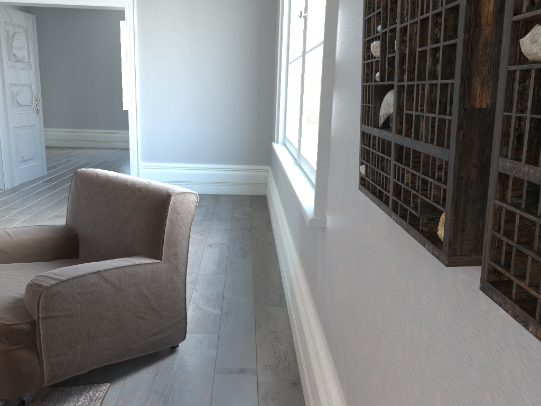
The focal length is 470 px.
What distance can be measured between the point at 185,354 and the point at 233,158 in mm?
3580

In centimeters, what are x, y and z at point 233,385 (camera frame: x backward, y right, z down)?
(-201, -16, 79)

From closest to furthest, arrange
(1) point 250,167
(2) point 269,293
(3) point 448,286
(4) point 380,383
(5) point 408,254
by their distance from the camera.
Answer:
(3) point 448,286, (5) point 408,254, (4) point 380,383, (2) point 269,293, (1) point 250,167

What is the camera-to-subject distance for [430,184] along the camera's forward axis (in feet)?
2.08

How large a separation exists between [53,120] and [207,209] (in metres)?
5.94

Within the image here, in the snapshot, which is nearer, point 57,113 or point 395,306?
point 395,306

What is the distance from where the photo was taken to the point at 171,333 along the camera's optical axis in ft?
7.03

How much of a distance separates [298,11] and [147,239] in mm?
2666

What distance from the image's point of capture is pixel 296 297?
7.54 ft

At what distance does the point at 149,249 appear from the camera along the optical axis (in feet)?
6.73

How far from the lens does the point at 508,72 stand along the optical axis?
0.43 m

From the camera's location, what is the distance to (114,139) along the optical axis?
30.8 feet

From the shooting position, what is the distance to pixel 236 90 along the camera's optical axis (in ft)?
17.7

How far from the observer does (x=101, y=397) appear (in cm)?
186

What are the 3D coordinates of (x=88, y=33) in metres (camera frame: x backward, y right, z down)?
(-8.95, -3.48, -3.18)

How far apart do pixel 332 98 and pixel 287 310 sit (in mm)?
1437

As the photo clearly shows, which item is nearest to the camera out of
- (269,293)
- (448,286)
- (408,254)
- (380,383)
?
(448,286)

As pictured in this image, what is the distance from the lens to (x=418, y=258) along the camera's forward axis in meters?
0.82

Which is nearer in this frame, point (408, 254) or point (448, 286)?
point (448, 286)

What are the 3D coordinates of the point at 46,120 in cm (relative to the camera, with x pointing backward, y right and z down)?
(-927, -443, -158)

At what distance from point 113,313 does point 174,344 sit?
0.42 m

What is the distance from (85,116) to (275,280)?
752 cm

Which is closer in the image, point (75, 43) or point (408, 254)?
point (408, 254)
